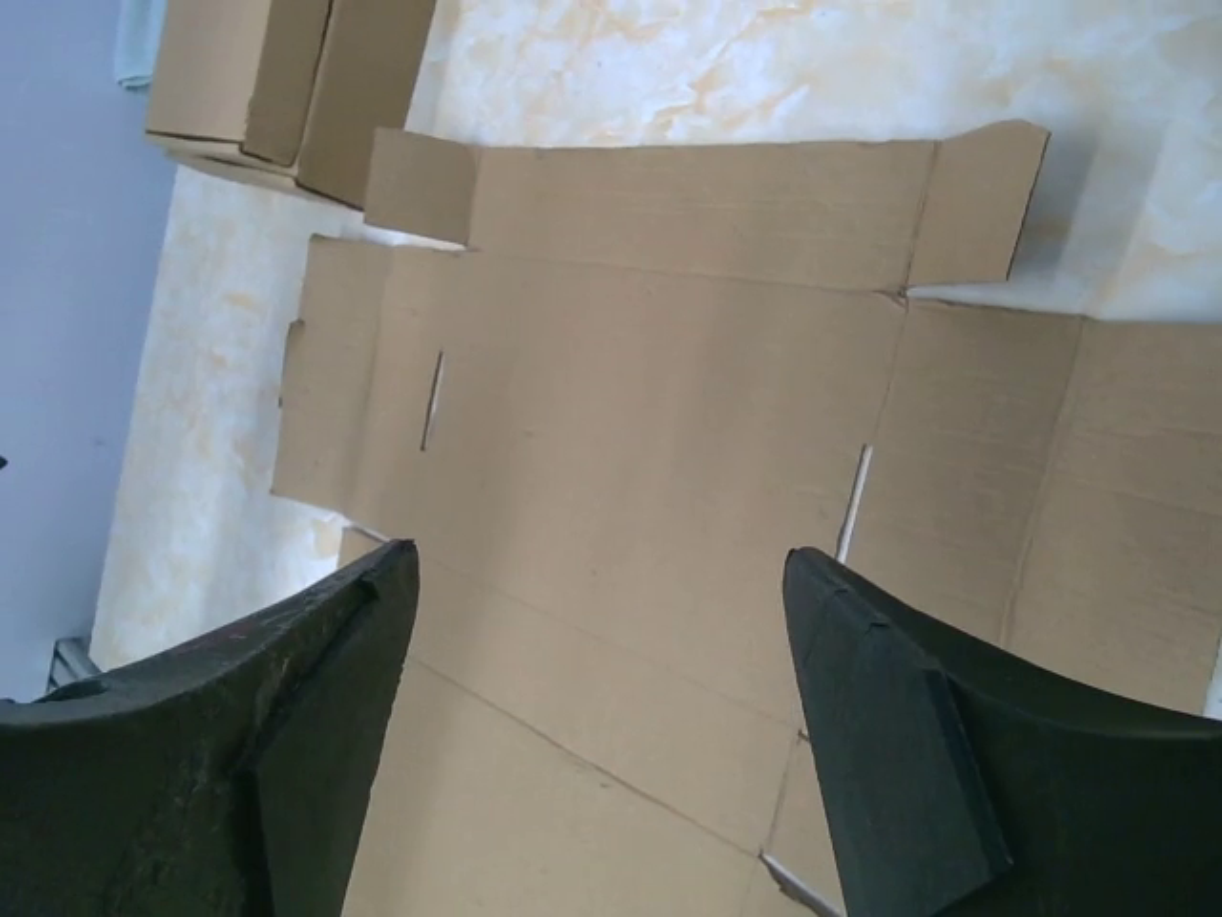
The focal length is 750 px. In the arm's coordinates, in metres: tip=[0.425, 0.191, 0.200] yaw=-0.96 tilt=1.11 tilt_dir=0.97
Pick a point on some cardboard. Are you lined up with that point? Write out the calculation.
Cardboard: pixel (270, 86)
Spot straight below the gripper: (858, 563)
Gap right in the picture ≈ -0.286 m
Gap up in the picture ≈ 0.260 m
Picture right, in the arm's axes = (cos(yaw), sin(yaw)) = (cos(-0.96), sin(-0.96)) = (0.574, -0.819)
Picture up, in the arm's axes = (-sin(yaw), cos(yaw)) = (0.819, 0.574)
Move = gap right × picture right + gap up × picture up = -0.286 × (0.574, -0.819) + 0.260 × (0.819, 0.574) = (0.049, 0.383) m
New position = tip + move = (0.425, 0.191) + (0.049, 0.383) = (0.474, 0.574) m
Distance to move = √(0.049² + 0.383²) = 0.386 m
Lined up (within 0.02 m)? 0.386 ≥ 0.02, so no
